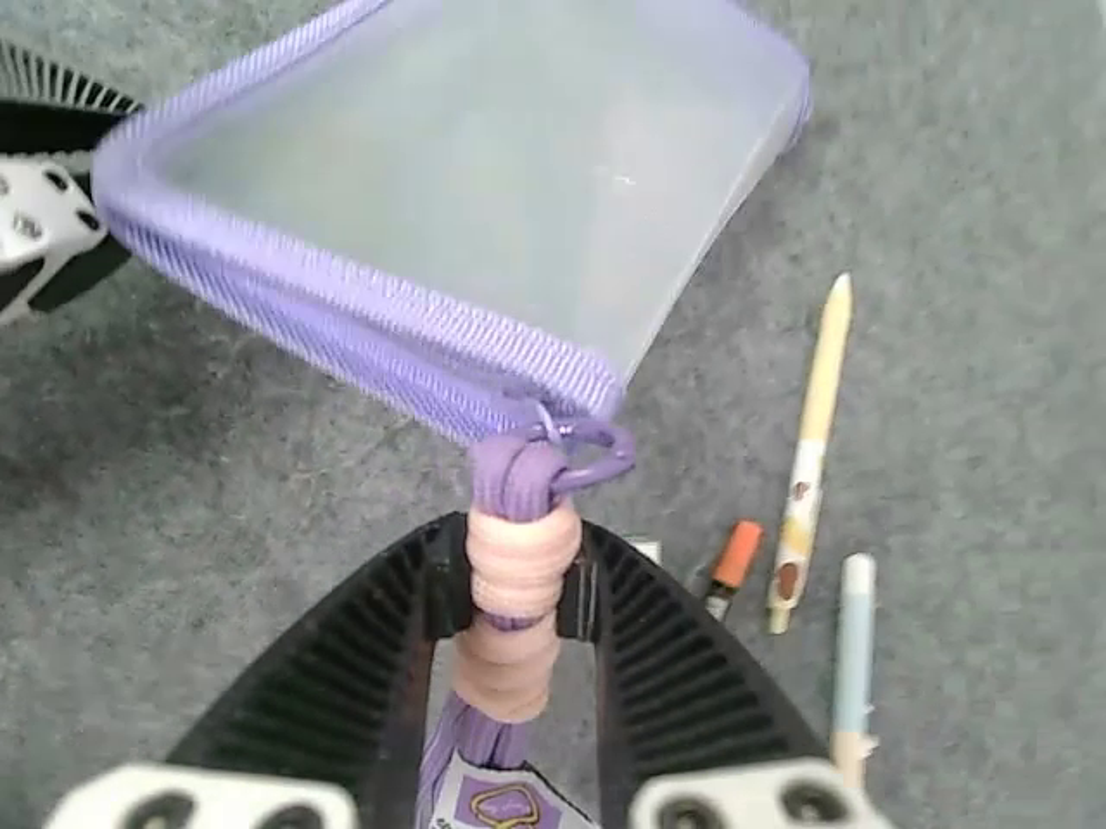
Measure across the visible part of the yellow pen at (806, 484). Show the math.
Real size ≈ 15.1 cm
Opposite edges: (779, 632), (846, 272)
Size in the image = sqrt((846 - 779)^2 + (632 - 272)^2) = 366 px
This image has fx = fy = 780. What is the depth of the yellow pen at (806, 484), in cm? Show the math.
Distance from the camera = focal length * real size / size in the image = 780 * 15.1 / 366 = 32.2 cm
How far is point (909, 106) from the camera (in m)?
0.339
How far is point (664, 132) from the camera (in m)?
0.290
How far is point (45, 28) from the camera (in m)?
0.256
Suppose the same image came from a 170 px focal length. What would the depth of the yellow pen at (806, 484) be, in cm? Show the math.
Distance from the camera = focal length * real size / size in the image = 170 * 15.1 / 366 = 7.0 cm
